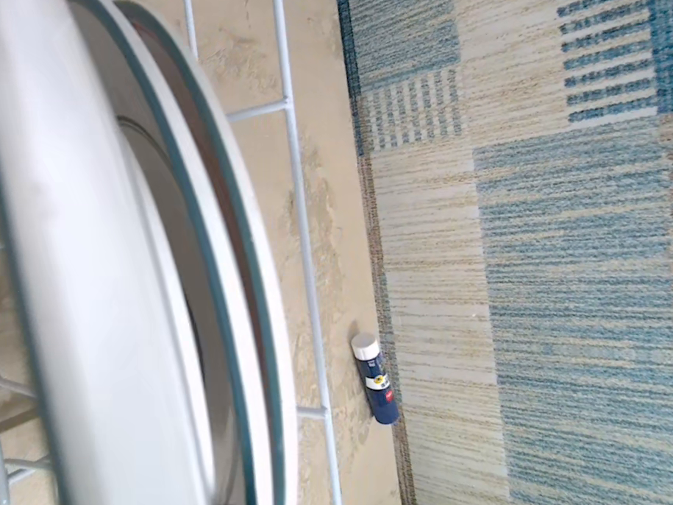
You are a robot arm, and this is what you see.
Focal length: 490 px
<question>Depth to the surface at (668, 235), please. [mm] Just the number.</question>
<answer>520</answer>
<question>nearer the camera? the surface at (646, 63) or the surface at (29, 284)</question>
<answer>surface at (29, 284)</answer>
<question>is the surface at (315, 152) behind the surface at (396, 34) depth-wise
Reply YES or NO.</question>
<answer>NO.</answer>
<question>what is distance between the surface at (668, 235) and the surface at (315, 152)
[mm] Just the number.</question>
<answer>310</answer>
